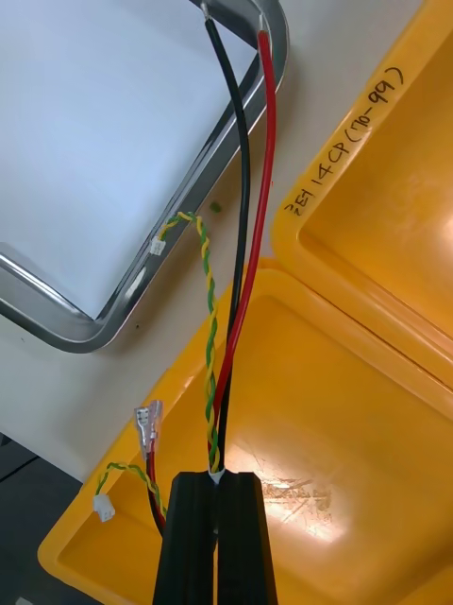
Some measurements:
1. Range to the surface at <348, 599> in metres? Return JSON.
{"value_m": 0.366}
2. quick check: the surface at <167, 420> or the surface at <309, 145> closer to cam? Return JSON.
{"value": "surface at <309, 145>"}
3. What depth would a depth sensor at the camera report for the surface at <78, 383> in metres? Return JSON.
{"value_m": 0.318}
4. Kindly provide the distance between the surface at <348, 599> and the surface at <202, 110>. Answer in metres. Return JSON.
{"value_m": 0.459}
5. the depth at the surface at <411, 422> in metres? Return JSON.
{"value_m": 0.295}
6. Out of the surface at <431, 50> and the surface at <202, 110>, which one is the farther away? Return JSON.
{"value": "surface at <202, 110>"}
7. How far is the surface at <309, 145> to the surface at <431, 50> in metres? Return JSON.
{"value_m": 0.087}
